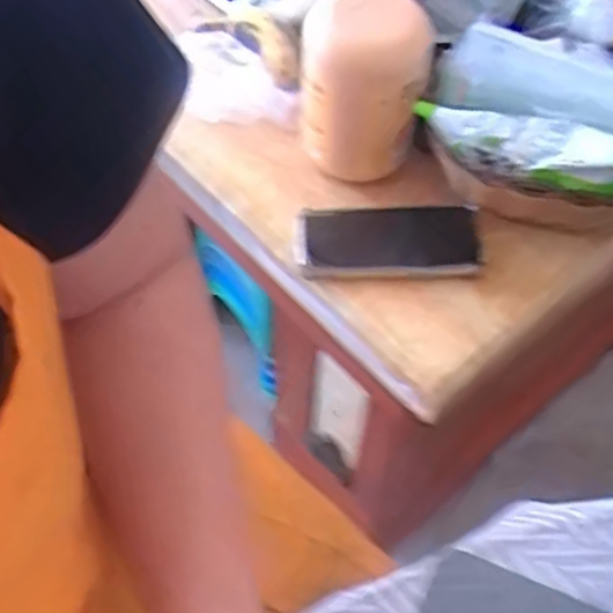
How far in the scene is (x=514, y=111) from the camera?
2.111 ft

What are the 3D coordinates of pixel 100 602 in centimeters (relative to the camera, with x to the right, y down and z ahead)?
(-8.6, 12.3, 32.8)

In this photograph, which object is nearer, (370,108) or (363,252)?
(370,108)

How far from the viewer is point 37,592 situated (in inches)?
10.49

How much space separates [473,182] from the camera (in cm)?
68.1

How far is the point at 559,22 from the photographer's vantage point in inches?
29.19

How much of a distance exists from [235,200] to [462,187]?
0.21 m

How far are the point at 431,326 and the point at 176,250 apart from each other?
342 mm

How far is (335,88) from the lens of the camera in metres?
0.68

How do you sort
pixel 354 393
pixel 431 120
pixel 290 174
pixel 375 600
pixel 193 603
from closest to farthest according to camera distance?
pixel 193 603, pixel 375 600, pixel 431 120, pixel 290 174, pixel 354 393

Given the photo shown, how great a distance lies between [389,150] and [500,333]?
19.6 cm

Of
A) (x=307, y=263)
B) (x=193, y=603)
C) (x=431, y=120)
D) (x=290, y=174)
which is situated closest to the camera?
(x=193, y=603)

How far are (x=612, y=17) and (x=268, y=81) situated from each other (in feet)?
1.08

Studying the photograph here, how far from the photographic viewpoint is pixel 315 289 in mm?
710

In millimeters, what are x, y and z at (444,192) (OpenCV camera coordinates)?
(130, -108, 750)

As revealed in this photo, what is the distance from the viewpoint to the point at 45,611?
282 millimetres

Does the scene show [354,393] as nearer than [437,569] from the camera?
No

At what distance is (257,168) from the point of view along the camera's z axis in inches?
31.30

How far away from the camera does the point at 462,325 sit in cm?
67.8

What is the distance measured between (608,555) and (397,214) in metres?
0.39

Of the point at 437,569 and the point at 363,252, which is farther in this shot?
the point at 363,252

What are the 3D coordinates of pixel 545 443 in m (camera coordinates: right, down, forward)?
(0.377, 0.217, 1.263)

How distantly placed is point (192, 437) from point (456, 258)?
0.45m
